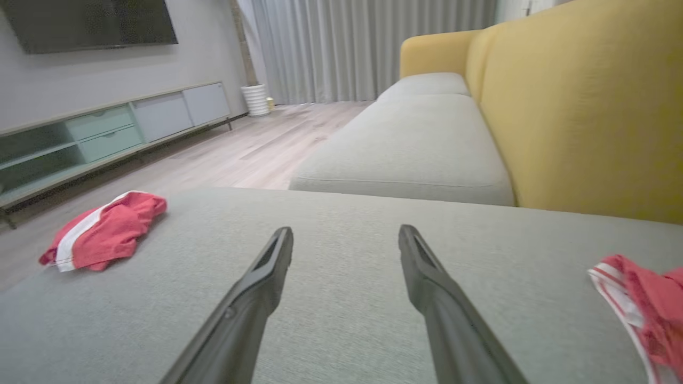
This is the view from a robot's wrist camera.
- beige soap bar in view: No
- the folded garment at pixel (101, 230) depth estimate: 39.4 centimeters
